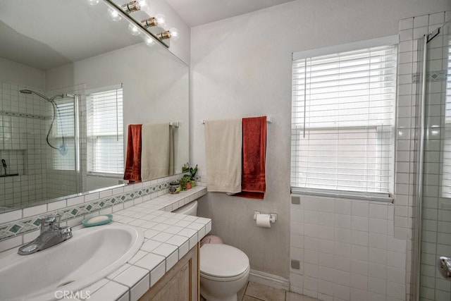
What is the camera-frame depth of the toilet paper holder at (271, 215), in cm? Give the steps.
Edges: (253, 215), (277, 218)
Physical span across the line of sight ≈ 20.8 cm
Apparent span = √((277 - 253)² + (218 - 215)²) = 24 px
Focal length ≈ 180 px
Distance from the camera = focal length × physical span / apparent span = 180 × 20.8 / 24 = 156.0 cm
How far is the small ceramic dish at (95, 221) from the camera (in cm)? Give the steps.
Edges: (82, 223), (112, 218)
Physical span across the line of sight ≈ 16.1 cm
Apparent span = √((112 - 82)² + (223 - 218)²) = 30 px
Distance from the camera = focal length × physical span / apparent span = 180 × 16.1 / 30 = 96.6 cm
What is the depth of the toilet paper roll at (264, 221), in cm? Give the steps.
Edges: (255, 220), (270, 220)
Physical span across the line of sight ≈ 12.7 cm
Apparent span = 270 - 255 = 15 px
Distance from the camera = focal length × physical span / apparent span = 180 × 12.7 / 15 = 152.4 cm
